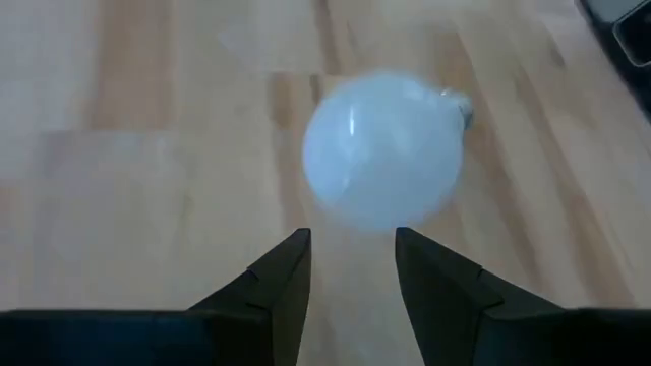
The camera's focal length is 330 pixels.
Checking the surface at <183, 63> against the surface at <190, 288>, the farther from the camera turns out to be the surface at <183, 63>.
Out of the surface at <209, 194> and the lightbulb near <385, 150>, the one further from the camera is the lightbulb near <385, 150>.
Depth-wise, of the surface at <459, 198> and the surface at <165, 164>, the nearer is the surface at <165, 164>.
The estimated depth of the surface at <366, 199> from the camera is 16 cm.
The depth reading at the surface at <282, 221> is 14 cm.
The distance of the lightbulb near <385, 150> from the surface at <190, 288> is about 11 cm.
